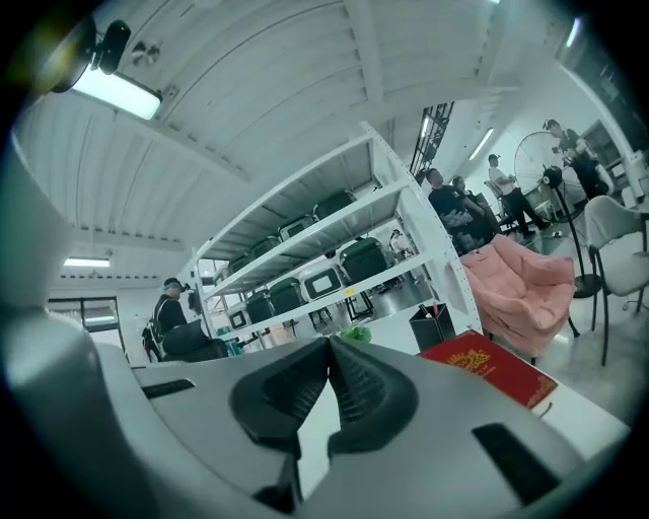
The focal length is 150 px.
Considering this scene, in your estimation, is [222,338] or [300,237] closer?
[300,237]

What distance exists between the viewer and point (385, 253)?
0.948 meters

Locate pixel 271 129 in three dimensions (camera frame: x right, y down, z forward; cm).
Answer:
(-67.5, -158.7, 144.1)

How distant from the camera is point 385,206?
1.062 meters

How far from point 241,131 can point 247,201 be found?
111.6 cm

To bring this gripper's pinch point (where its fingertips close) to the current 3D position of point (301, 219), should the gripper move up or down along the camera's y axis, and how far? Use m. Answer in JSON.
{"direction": "up", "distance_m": 0.369}

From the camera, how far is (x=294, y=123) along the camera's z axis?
1.478m

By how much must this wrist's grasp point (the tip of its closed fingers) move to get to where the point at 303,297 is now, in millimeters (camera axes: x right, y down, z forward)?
(-167, 211, 987)

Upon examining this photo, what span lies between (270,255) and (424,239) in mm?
1201

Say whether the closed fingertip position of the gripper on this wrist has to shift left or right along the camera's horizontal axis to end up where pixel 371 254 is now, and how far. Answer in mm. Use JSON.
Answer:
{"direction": "right", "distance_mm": 288}

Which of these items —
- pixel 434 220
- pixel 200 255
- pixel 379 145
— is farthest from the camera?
pixel 200 255

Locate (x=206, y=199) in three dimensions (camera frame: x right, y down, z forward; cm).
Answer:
(-182.9, -94.0, 186.7)

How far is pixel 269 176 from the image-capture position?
1.965 metres

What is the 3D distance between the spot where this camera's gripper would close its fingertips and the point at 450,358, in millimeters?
359

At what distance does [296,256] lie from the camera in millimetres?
1385

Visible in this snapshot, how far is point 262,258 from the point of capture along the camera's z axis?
1042mm

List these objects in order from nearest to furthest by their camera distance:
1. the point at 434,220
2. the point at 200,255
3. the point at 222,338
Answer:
1. the point at 434,220
2. the point at 222,338
3. the point at 200,255

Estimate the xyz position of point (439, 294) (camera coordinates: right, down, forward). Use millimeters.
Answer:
(970, 287, 1143)

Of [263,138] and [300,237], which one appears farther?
[263,138]

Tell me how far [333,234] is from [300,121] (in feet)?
5.202

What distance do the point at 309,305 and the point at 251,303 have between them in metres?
0.689

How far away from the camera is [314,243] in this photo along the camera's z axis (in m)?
1.236

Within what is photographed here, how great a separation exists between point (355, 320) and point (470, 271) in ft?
8.500

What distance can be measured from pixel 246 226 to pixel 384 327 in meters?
1.495

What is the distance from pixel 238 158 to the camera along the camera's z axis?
1608 millimetres

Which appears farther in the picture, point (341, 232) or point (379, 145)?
point (341, 232)

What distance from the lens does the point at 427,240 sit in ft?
3.679
